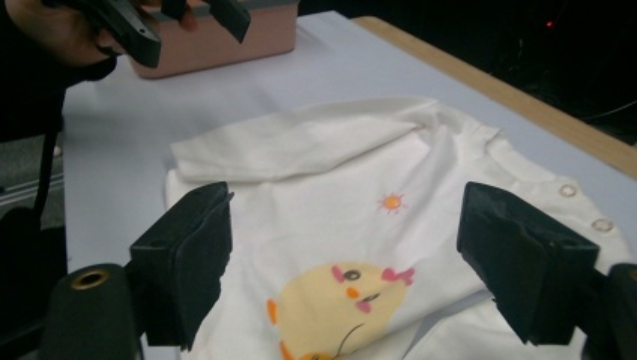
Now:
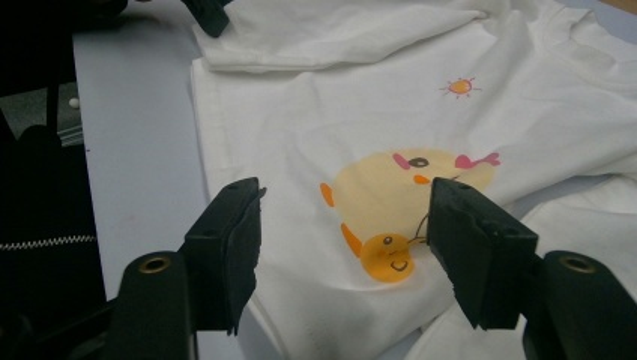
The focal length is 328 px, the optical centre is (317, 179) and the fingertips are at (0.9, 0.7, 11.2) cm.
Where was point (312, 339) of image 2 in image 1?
out of view
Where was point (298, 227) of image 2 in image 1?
[244, 343]
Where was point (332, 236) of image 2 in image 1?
[272, 354]
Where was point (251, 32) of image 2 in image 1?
[221, 146]
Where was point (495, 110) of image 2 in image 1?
[418, 224]
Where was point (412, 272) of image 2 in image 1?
out of view
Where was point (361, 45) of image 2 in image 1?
[314, 158]
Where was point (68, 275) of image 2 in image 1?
out of view
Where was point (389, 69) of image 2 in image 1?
[336, 180]
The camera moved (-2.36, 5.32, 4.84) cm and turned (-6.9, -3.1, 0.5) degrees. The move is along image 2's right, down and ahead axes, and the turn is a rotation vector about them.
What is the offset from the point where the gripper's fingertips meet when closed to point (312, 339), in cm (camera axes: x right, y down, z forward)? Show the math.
Match in image 1: out of view, so can't triangulate
Depth by eye ~ 13.8 cm
Right of the camera = (x - centre x) * depth / focal length = (312 - 317) * 13.8 / 328 = -0.2 cm
Down from the camera = (y - centre y) * depth / focal length = (339 - 179) * 13.8 / 328 = 6.7 cm
Offset = (right, down, depth) - fingertips = (-0.2, 6.7, 13.8) - (0.9, 0.7, 11.2) = (-1.1, 6.0, 2.6) cm
Between the fingers? no
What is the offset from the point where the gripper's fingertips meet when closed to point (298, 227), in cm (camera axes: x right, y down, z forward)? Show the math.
Match in image 1: (244, 343)
Lens distortion: small
Without the rotation = (244, 343) rotated by (6.9, 3.1, -0.5) degrees = (267, 295)
Shift in y = 295 - 227 = 68 px
Pixels from centre = 295 - 179 = 116 px
Depth = (focal length * move down - pixels from centre * move ahead) / shift = (328 * 5.32 - 116 * 4.84) / 68 = (1744.96 - 561.44) / 68 = 1183.52 / 68 = 17.4 cm
Right of the camera = (x - centre x) * depth / focal length = (298 - 317) * 17.4 / 328 = -1.0 cm
Down from the camera = (y - centre y) * depth / focal length = (227 - 179) * 17.4 / 328 = 2.5 cm
Offset = (right, down, depth) - fingertips = (-1.0, 2.5, 17.4) - (0.9, 0.7, 11.2) = (-1.9, 1.8, 6.2) cm
Between the fingers? no
